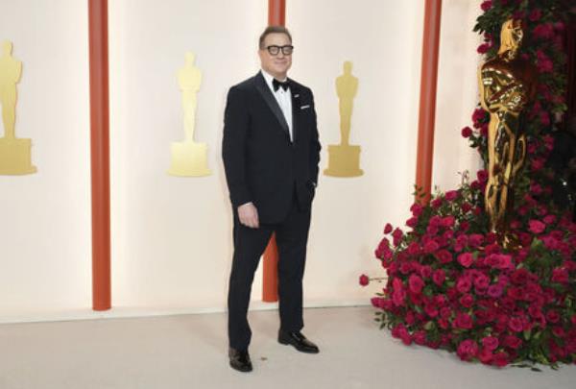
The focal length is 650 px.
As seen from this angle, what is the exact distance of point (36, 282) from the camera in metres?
3.53

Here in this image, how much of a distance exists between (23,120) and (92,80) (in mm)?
420

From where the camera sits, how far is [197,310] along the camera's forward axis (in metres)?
3.62

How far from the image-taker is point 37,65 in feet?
11.0

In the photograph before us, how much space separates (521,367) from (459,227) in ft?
2.53

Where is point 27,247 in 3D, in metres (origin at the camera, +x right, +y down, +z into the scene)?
(-1.39, 0.28, 3.48)

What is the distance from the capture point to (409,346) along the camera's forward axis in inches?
125

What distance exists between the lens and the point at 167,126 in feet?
11.7

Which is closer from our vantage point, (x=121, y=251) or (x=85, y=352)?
(x=85, y=352)

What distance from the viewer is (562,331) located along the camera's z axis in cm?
291

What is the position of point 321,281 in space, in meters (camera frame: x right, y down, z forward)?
(0.20, 0.52, 3.92)

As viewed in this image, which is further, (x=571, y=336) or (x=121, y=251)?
(x=121, y=251)

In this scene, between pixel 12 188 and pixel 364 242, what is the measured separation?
200 cm

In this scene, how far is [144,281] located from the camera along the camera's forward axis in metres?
3.68

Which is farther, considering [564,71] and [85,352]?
[564,71]

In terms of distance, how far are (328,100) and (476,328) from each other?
5.01ft

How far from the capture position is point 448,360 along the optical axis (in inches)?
119

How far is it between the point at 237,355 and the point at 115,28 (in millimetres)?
1807

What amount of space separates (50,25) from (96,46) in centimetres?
27

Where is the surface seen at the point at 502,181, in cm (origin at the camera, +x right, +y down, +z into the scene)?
(108, -7, 328)

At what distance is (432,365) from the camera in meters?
2.97
